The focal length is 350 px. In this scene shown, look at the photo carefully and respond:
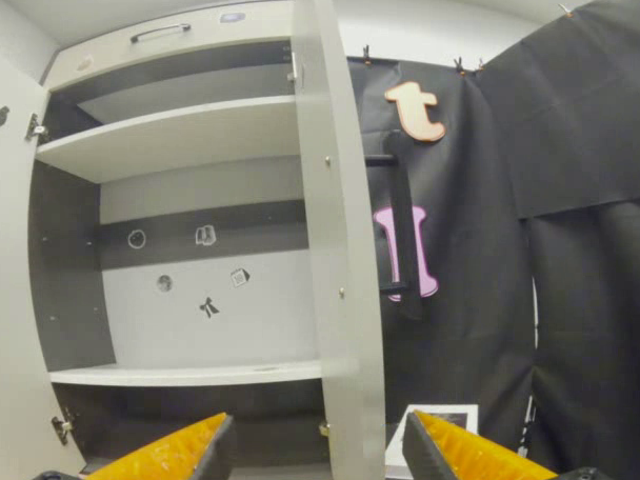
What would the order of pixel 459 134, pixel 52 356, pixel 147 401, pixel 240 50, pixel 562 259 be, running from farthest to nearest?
pixel 459 134 → pixel 562 259 → pixel 147 401 → pixel 240 50 → pixel 52 356

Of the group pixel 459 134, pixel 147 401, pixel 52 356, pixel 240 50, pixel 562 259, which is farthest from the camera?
pixel 459 134

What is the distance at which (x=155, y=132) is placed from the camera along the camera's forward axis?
49.1cm

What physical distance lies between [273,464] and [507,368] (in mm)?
880

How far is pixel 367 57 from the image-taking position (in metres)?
1.12

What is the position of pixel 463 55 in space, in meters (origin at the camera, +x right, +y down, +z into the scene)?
(0.594, -0.915, 1.137)

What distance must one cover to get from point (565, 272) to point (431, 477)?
101.8 centimetres

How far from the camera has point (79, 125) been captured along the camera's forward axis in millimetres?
548

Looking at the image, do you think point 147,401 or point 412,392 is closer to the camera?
point 147,401

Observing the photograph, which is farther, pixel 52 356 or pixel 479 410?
pixel 479 410

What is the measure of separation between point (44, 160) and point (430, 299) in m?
1.05

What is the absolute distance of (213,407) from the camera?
2.156 feet

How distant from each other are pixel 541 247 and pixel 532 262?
0.08 meters

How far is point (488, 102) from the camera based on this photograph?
1.07 metres

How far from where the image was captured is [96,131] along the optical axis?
0.42 metres

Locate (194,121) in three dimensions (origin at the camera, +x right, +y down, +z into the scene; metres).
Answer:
(-0.196, -0.221, 0.485)

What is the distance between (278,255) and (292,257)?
0.099 feet

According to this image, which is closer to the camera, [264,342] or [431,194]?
[264,342]

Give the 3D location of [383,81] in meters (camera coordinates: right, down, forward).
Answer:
(0.229, -0.668, 1.103)

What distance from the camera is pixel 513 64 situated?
901mm

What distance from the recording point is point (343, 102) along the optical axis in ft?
0.65

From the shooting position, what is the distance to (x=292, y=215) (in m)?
0.73

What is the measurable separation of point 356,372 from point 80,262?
65.3 cm
